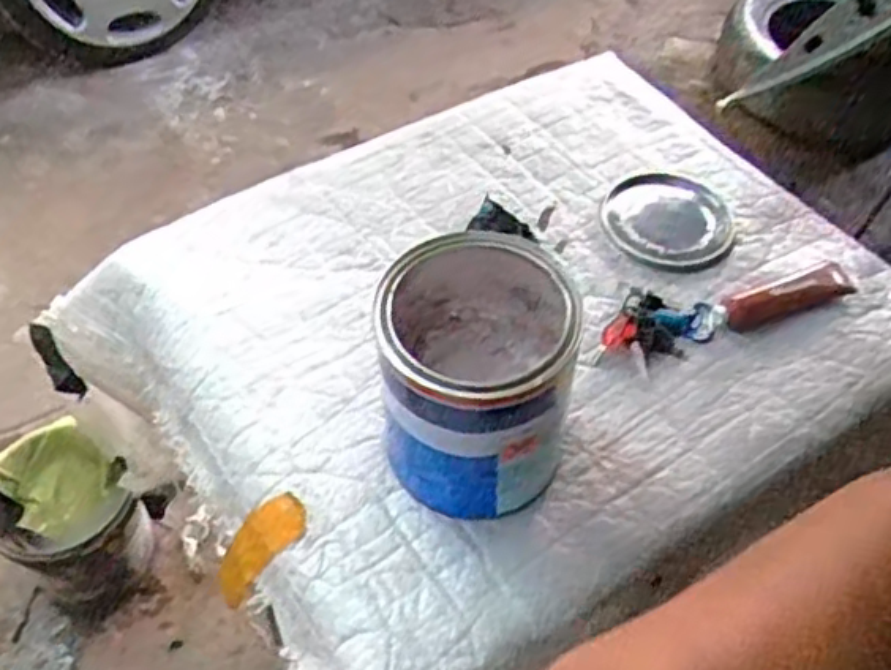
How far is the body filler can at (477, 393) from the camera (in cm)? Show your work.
Edges: (477, 230), (477, 519)
Physical size: about 24.9 cm
Apparent size = 519 - 230 = 289 px
Focal length: about 920 px
Depth = focal length * physical size / apparent size = 920 * 24.9 / 289 = 79.3 cm
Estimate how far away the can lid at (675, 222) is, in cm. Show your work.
Edges: (600, 222), (734, 222)
Physical size: about 15.5 cm
Apparent size = 734 - 600 = 134 px
Depth = focal length * physical size / apparent size = 920 * 15.5 / 134 = 106.4 cm
